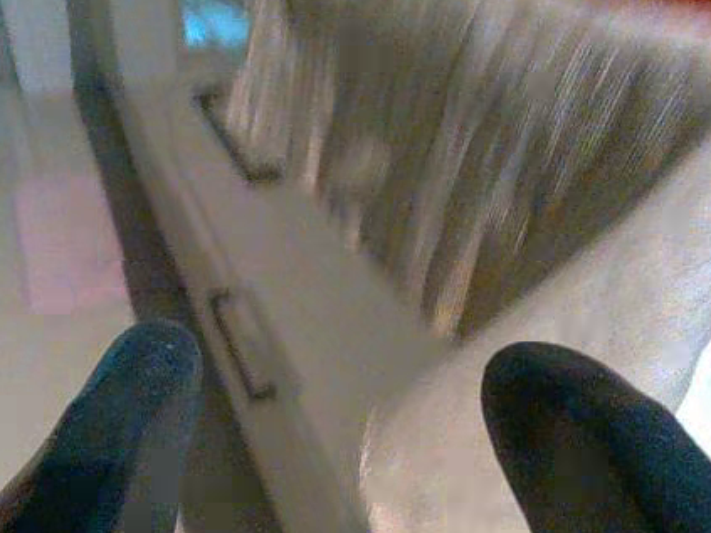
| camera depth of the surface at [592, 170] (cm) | 20.1 |
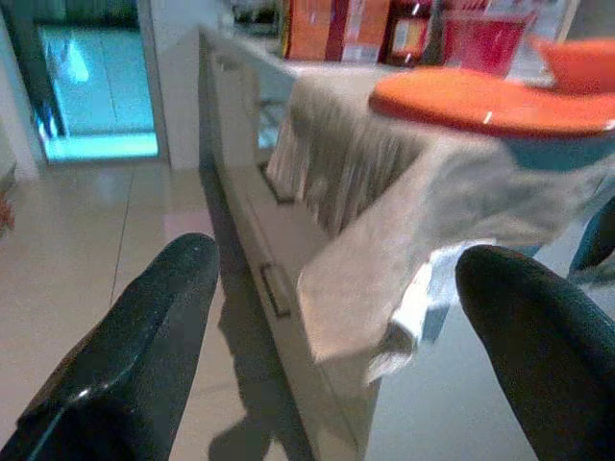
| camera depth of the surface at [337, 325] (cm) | 25.3 |
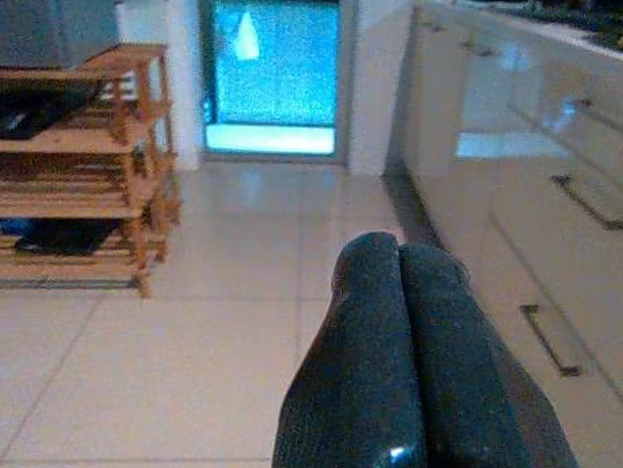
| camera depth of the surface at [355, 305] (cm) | 7.6 |
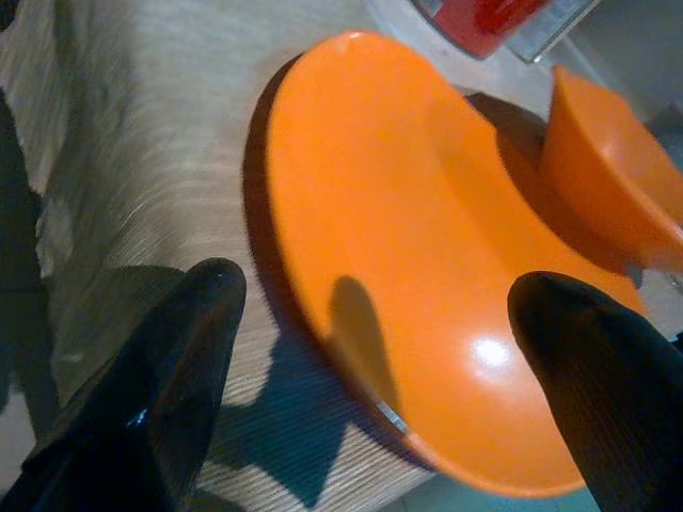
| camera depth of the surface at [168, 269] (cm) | 12.9 |
